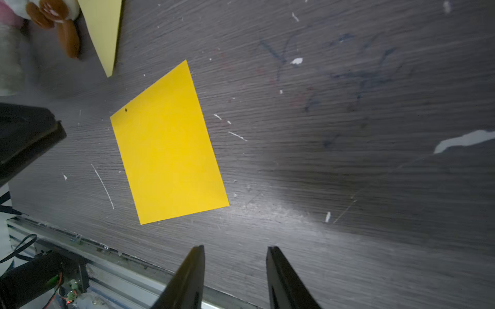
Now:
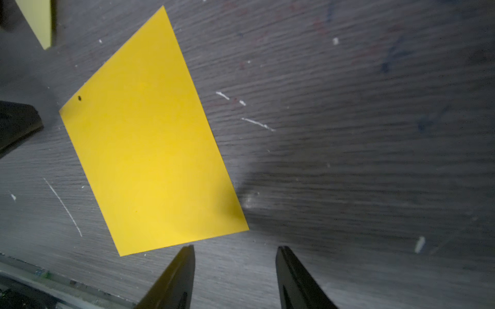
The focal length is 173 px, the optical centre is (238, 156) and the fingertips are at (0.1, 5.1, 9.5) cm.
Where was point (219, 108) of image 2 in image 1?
[215, 124]
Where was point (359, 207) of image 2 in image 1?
[294, 192]
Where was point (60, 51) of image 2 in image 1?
[117, 78]
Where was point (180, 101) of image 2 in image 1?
[191, 118]
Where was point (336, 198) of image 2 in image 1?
[281, 186]
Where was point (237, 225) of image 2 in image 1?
[222, 202]
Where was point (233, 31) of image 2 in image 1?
[225, 79]
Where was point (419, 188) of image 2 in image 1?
[325, 181]
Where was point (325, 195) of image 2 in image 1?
[275, 183]
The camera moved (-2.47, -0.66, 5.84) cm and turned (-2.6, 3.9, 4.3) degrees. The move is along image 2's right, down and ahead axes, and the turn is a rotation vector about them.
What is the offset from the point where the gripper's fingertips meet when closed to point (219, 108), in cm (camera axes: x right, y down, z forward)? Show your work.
Match in image 1: (215, 124)
Lens distortion: small
Corrected for the turn = (215, 124) rotated by (2.6, -3.9, -4.3) degrees = (200, 118)
Parallax in x = 200 − 219 = -19 px
Pixels from centre = 200 − 238 = -38 px
Depth = (focal length × move right − pixels from centre × move ahead) / parallax = (173 × (-2.47) − (-38) × 5.84) / (-19) = (-427.31 − (-221.92)) / (-19) = -205.39 / (-19) = 10.8 cm
Right of the camera ≈ -1.2 cm
Down from the camera ≈ -2.8 cm
From the fingertips = (right, down, depth) − fingertips = (-1.2, -2.8, 10.8) − (0.1, 5.1, 9.5) = (-1.3, -7.9, 1.3) cm
If I closed now, would that point be between the fingertips? no
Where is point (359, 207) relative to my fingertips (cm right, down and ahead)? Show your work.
Match in image 1: (294, 192)
Lens distortion: small
Corrected for the turn = (294, 192) rotated by (2.6, -3.9, -4.3) degrees = (283, 180)
Parallax in x = 283 − 359 = -76 px
Pixels from centre = 283 − 238 = 45 px
Depth = (focal length × move right − pixels from centre × move ahead) / parallax = (173 × (-2.47) − 45 × 5.84) / (-76) = (-427.31 − 262.8) / (-76) = -690.11 / (-76) = 9.1 cm
Right of the camera ≈ 6.4 cm
Down from the camera ≈ 2.5 cm
From the fingertips = (right, down, depth) − fingertips = (6.4, 2.5, 9.1) − (0.1, 5.1, 9.5) = (6.3, -2.6, -0.4) cm
If I closed now, would that point be between the fingertips? no
